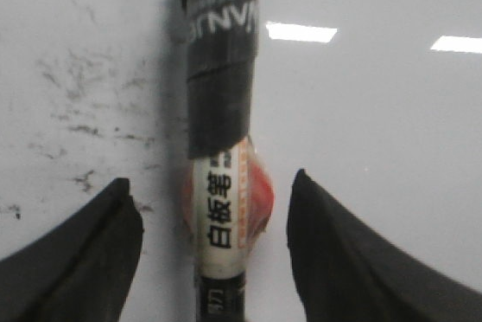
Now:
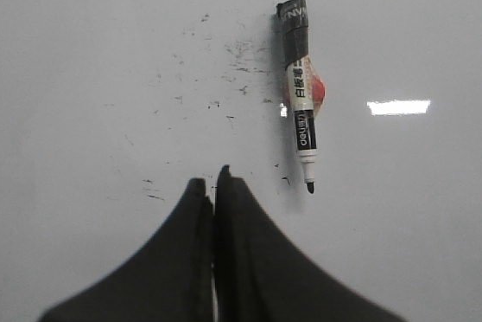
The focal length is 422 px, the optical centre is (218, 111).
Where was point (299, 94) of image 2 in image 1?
[217, 240]
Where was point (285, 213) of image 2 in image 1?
out of view
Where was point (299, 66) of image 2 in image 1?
[224, 167]
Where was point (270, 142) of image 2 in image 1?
[142, 300]
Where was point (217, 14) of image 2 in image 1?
out of view
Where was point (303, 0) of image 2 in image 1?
out of view
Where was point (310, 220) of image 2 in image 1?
out of view
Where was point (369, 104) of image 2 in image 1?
hidden
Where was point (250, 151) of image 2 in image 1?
hidden
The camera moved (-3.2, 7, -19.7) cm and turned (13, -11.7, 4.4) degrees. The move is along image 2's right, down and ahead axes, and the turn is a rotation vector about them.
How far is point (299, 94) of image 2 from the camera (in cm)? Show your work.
Match in image 1: (217, 240)
Lens distortion: small
Without the rotation = (217, 240) rotated by (-13, 11.7, -4.4) degrees = (325, 356)
Disparity in y = 356 − 94 = 262 px
Pixels from centre = 356 − 111 = 245 px
Depth = (focal length × move down − pixels from centre × move ahead) ÷ disparity = (422 × 7 − 245 × (-19.7)) ÷ 262 = (2954 − (-4826.5)) ÷ 262 = 7780.5 ÷ 262 = 29.7 cm
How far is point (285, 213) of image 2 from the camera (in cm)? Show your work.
Match in image 1: out of view, so can't triangulate
Estimated depth ≈ 31.8 cm
